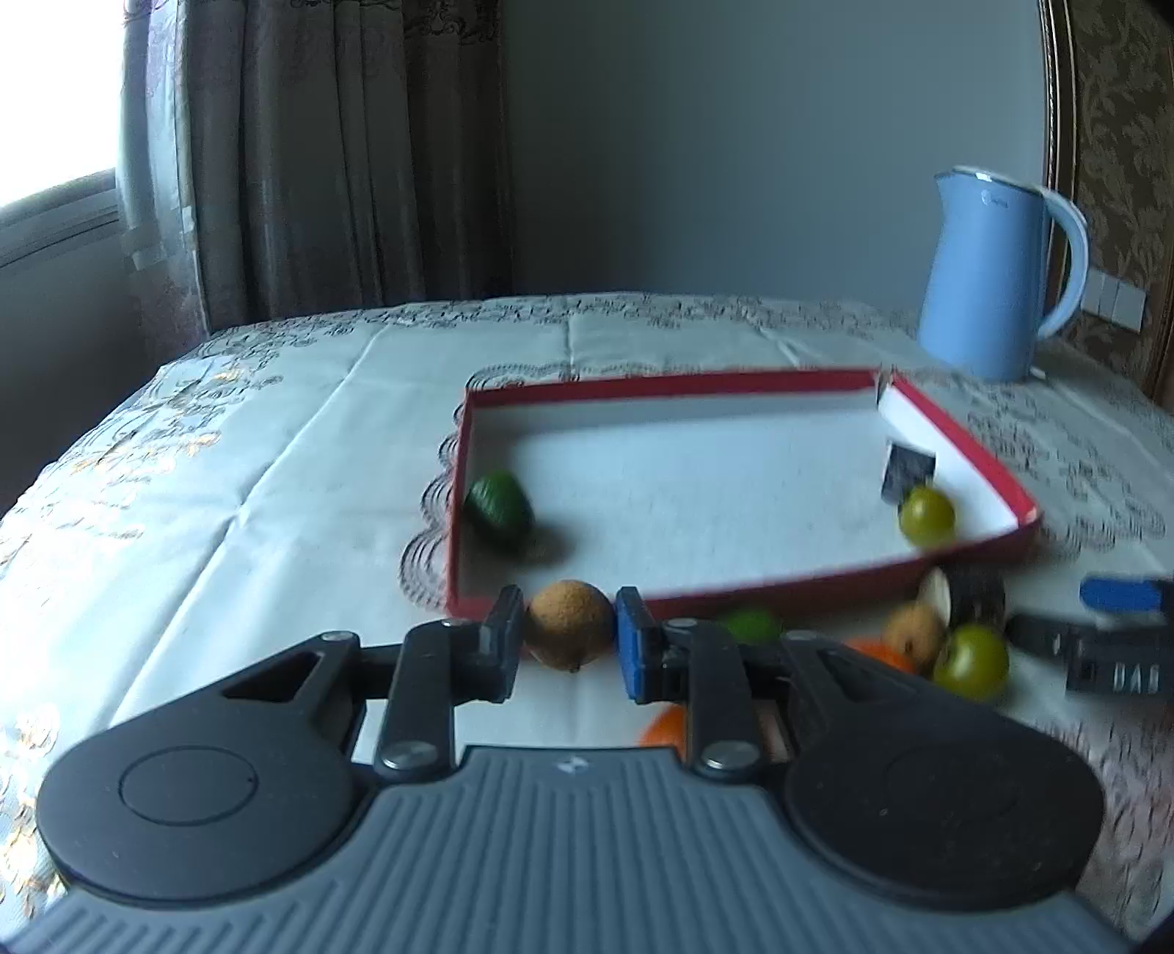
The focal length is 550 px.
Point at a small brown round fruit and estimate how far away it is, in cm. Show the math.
Location: (571, 624)
Endpoints: (564, 670), (577, 580)
Apparent span = sqrt((577 - 564)^2 + (670 - 580)^2) = 91 px
Physical span ≈ 2.3 cm
Depth = focal length * physical span / apparent span = 550 * 2.3 / 91 = 13.9 cm
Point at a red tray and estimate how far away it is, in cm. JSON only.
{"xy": [734, 599], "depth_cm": 19.4}
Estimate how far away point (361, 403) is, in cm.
40.3
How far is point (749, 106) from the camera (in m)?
0.954
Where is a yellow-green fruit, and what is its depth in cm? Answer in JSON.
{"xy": [927, 516], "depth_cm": 23.4}
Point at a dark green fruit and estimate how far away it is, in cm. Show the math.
Location: (500, 507)
Endpoints: (482, 478), (520, 549)
Apparent span = sqrt((520 - 482)^2 + (549 - 478)^2) = 81 px
Physical span ≈ 3.8 cm
Depth = focal length * physical span / apparent span = 550 * 3.8 / 81 = 25.8 cm
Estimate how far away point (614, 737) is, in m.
0.175
